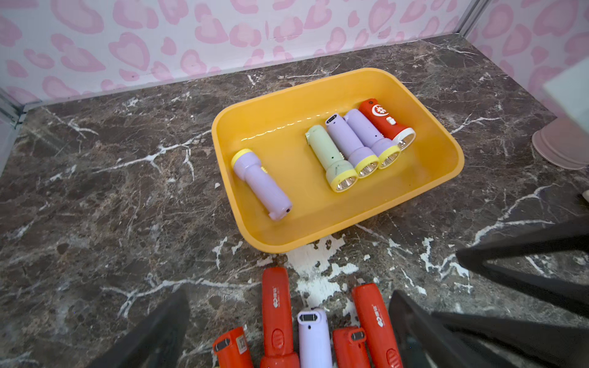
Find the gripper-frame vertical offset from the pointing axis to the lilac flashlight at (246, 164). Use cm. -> down: 4
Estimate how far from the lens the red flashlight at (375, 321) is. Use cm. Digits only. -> 24
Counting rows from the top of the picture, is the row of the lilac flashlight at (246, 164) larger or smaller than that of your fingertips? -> smaller
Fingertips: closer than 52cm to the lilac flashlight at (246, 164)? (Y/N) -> Y
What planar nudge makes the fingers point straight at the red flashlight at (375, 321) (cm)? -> right: 10, down: 15
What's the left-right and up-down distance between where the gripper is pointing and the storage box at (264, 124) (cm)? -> left: 4, up: 0
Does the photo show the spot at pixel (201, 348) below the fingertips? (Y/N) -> Y
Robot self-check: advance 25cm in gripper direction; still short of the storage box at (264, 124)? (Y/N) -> Y
